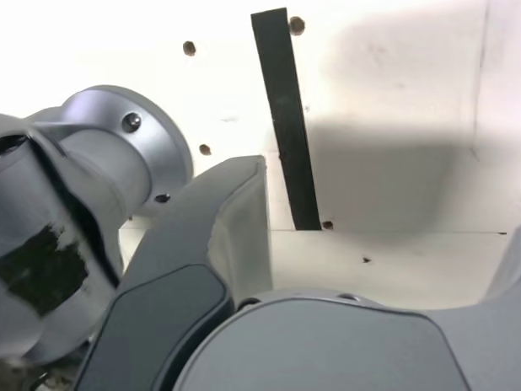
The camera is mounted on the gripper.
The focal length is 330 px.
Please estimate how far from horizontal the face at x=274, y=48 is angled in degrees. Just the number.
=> 0
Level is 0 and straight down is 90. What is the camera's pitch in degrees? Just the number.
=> 52
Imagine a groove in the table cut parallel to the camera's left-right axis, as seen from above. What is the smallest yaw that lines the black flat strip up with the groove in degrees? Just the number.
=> 77
